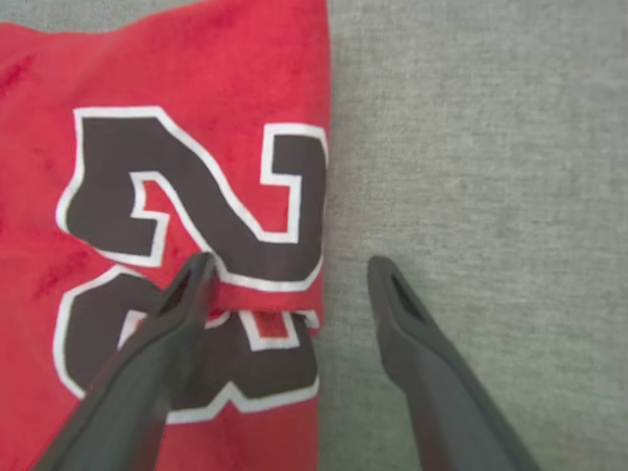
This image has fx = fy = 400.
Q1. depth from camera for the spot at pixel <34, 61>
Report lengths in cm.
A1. 11.4

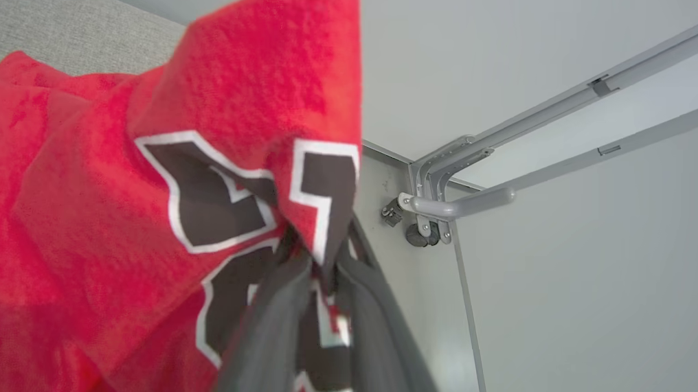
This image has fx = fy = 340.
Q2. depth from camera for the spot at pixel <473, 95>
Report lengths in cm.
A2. 65.7

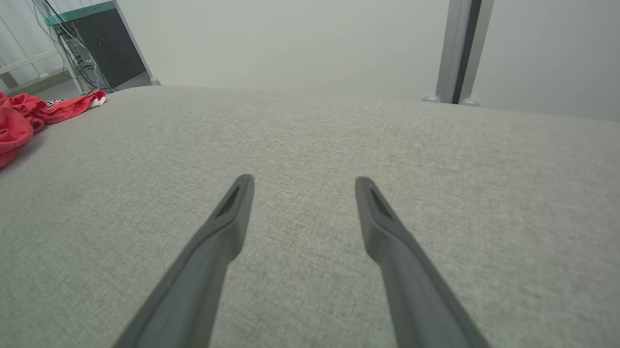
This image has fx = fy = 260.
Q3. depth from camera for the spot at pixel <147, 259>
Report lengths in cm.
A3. 14.6

